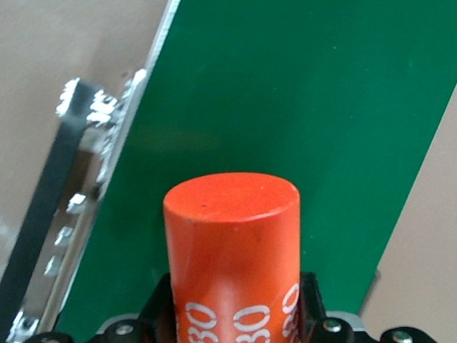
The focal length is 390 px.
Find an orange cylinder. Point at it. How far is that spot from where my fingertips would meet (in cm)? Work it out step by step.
Where the fingertips would meet: at (239, 293), depth ≈ 16.4 cm
Orange cylinder: at (231, 222), depth ≈ 11.4 cm
Forward = object depth - fingertip depth = 11.4 - 16.4 = -5.0 cm
Right of the fingertips ≈ 0.1 cm
Down from the fingertips ≈ -4.0 cm
Total distance = √(forward² + right² + down²) = √((-5.0)² + 0.1² + (-4.0)²) = 6.4 cm
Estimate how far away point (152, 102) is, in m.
0.159
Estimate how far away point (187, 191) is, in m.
0.140
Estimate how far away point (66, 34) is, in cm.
20.4
